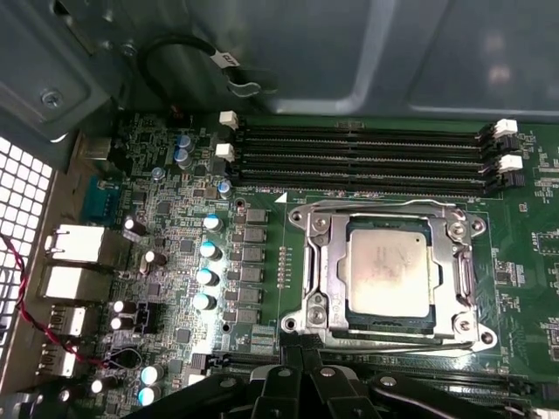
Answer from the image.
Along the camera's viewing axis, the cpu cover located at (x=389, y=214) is 180mm out.
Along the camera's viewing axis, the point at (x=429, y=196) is 185mm out.
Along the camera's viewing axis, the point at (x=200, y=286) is 180mm out.
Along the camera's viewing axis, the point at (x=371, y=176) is 190mm out.
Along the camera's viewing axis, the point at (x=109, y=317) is 176mm out.
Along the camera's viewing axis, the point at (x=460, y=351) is 162mm out.
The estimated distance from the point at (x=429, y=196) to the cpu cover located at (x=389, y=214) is 26mm.
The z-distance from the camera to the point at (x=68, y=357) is 159mm.
